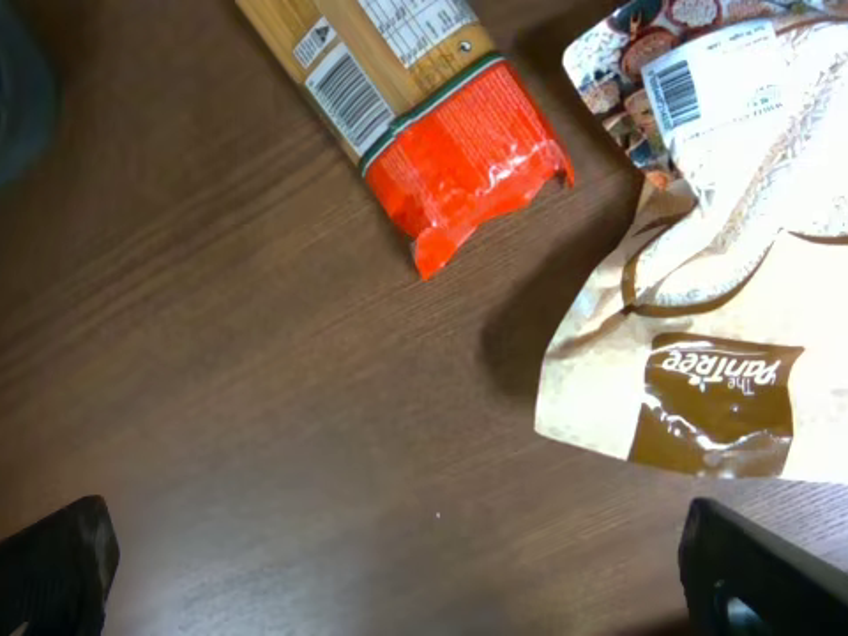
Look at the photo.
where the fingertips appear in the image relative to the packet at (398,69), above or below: below
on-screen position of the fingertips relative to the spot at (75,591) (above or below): above
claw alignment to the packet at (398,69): left: 0.1 in, up: 2.6 in
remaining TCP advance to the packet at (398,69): 8.0 in
